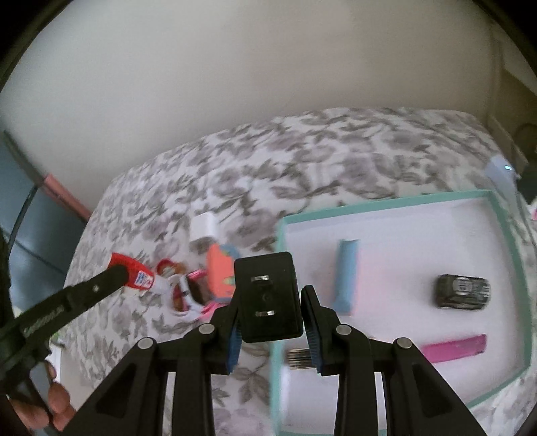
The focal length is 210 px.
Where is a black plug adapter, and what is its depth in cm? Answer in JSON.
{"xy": [266, 322], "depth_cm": 7.9}
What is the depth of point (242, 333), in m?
0.083
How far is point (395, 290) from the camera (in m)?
0.174
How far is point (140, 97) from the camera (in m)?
0.406
